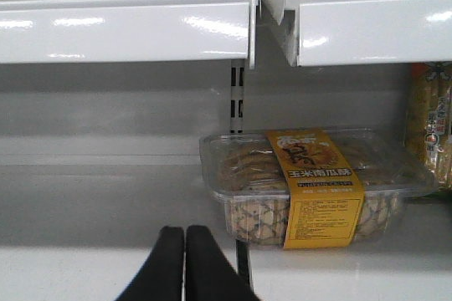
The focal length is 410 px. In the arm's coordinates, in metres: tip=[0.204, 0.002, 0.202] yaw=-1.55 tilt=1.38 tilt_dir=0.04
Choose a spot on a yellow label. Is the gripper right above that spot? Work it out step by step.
Yellow label: pixel (326, 189)
Spot straight below the gripper: below the picture
Gap right in the picture ~ 0.138 m
Gap up in the picture ~ 0.238 m
Picture right, in the arm's axes = (cos(yaw), sin(yaw)) = (cos(-1.55), sin(-1.55)) = (0.021, -1.000)
Picture up, in the arm's axes = (-sin(yaw), cos(yaw)) = (1.000, 0.021)
Move = gap right * picture right + gap up * picture up = 0.138 * (0.021, -1.000) + 0.238 * (1.000, 0.021) = (0.241, -0.133) m
New position = tip + move = (0.204, 0.002) + (0.241, -0.133) = (0.445, -0.131) m
Distance to move = sqrt(0.241**2 + (-0.133)**2) = 0.275 m
Lined up (within 0.02 m)? 0.275 >= 0.02, so no
